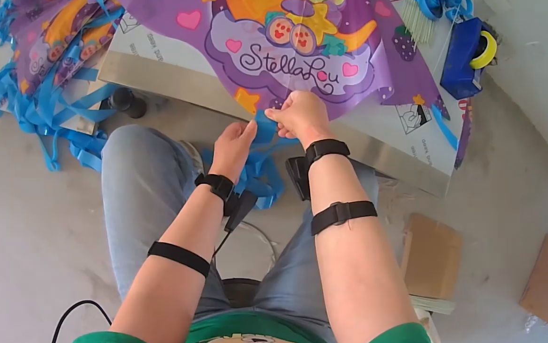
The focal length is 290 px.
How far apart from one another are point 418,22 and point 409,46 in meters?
0.08

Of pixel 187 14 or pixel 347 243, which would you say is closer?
pixel 347 243

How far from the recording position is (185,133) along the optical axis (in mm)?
901

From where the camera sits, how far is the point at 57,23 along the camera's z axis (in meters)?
0.66

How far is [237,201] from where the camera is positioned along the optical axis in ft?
1.52

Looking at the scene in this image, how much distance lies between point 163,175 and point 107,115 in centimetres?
51.1

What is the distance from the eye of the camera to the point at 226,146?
467mm

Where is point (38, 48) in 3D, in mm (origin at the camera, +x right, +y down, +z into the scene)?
(-765, -432, 658)

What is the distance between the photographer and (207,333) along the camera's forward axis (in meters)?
0.38

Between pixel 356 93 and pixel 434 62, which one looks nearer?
pixel 356 93

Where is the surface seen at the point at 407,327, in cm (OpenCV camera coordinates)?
(13.2, 14.7, 22.9)

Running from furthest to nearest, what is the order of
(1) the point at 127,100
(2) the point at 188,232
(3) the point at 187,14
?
1. (1) the point at 127,100
2. (3) the point at 187,14
3. (2) the point at 188,232

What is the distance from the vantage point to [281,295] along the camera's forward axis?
0.49 metres

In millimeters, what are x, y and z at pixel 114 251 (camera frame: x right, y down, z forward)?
(-266, 129, 419)

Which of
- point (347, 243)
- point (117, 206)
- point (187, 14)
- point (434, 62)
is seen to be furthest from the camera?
point (434, 62)

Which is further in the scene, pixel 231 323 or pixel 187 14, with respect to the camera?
pixel 187 14

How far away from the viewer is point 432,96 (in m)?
0.58

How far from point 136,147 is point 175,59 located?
170 mm

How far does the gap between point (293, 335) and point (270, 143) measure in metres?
0.34

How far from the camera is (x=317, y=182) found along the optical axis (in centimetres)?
39.0

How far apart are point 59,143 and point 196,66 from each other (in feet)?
2.27

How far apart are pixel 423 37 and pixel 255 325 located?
0.69m

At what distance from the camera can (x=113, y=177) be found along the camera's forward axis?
43.1cm
